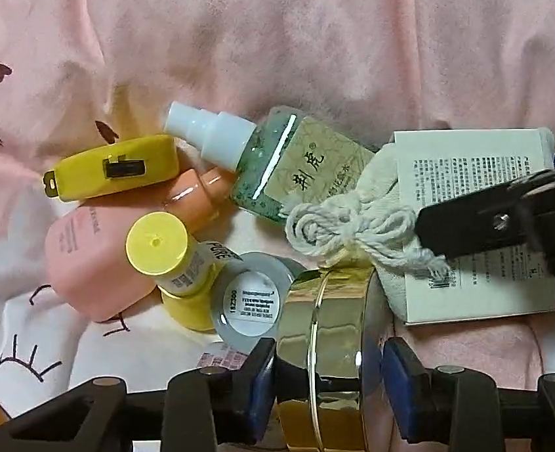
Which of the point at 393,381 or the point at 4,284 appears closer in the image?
the point at 393,381

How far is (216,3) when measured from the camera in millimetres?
188

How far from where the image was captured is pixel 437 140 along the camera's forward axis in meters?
0.157

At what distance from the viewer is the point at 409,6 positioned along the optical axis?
0.173m

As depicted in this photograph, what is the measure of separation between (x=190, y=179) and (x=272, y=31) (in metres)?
0.069

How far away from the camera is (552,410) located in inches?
2.92

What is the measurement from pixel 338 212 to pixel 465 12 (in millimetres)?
89

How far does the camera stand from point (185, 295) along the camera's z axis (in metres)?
0.175

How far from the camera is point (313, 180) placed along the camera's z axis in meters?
0.181

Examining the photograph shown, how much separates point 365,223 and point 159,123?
0.366ft

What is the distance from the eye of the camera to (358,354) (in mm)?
127

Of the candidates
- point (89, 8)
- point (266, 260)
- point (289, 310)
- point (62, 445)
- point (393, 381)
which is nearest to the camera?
point (62, 445)

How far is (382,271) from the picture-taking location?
15.7 centimetres

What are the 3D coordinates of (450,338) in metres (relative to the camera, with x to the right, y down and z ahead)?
(0.060, 0.039, 0.161)

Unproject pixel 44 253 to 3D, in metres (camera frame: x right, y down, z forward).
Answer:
(-0.106, 0.012, 0.205)

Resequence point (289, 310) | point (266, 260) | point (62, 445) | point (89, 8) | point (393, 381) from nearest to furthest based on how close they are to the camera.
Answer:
point (62, 445) < point (393, 381) < point (289, 310) < point (266, 260) < point (89, 8)

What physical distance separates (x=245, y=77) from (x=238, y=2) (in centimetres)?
3.2

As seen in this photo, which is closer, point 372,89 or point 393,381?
point 393,381

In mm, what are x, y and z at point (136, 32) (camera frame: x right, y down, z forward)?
(-63, -84, 199)

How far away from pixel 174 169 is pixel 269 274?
0.061 meters

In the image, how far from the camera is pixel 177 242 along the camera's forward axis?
0.506ft

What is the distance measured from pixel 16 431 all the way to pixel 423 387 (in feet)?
0.272
